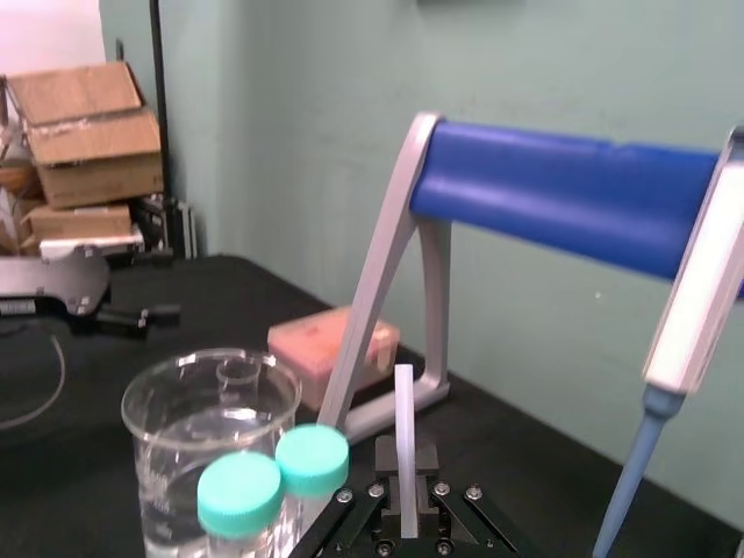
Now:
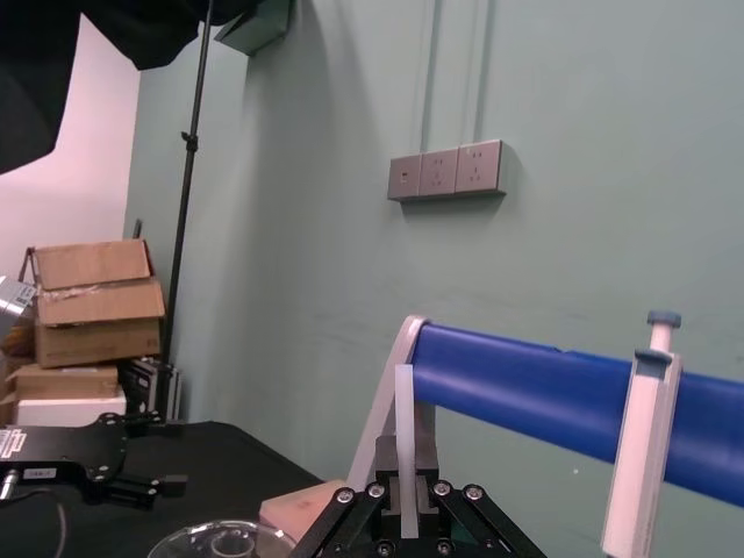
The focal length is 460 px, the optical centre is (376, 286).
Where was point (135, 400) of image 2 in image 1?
[152, 238]
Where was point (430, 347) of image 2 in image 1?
[445, 150]
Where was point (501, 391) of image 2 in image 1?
[532, 200]
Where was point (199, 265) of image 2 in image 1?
[191, 90]
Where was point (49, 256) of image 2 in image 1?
[25, 86]
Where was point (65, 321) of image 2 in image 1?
[62, 159]
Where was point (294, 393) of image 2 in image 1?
[306, 224]
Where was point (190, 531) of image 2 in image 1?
[177, 363]
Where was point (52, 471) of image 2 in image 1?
[31, 305]
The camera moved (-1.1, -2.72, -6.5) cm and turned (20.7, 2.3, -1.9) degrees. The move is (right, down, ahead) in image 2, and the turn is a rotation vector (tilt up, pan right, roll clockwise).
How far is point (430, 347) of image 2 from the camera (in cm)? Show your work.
Same point in image 1: (445, 150)
Lens distortion: small
With the camera's turn undone = (445, 150) rotated by (-20.7, -2.3, 1.9) degrees = (425, 322)
Parallax in y = 322 − 347 = -25 px
Pixels from centre = 322 − 286 = 36 px
Depth = (focal length × move down − pixels from centre × move ahead) ÷ parallax = (460 × (-2.72) − 36 × (-6.5)) ÷ (-25) = (-1251.2 − (-234)) ÷ (-25) = -1017.2 ÷ (-25) = 40.7 cm
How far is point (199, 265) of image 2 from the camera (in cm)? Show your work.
Same point in image 1: (191, 90)
Lens distortion: small
With the camera's turn undone = (191, 90) rotated by (-20.7, -2.3, 1.9) degrees = (189, 260)
Parallax in x = 189 − 199 = -10 px
Pixels from centre = 189 − 376 = -187 px
Depth = (focal length × move right − pixels from centre × move ahead) ÷ parallax = (460 × (-1.1) − (-187) × (-6.5)) ÷ (-10) = (-506 − 1215.5) ÷ (-10) = -1721.5 ÷ (-10) = 172.2 cm
